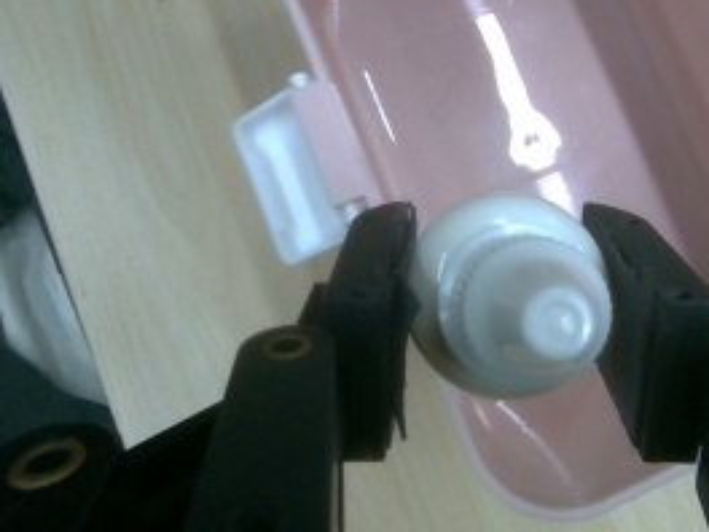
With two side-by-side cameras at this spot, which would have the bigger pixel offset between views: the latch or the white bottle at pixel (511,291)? The white bottle
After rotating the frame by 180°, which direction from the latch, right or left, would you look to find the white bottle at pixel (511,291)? Left
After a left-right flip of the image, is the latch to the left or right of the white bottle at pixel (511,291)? Right
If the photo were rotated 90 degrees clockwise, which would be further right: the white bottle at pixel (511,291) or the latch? The latch
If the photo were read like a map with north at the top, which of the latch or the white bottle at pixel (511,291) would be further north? The latch
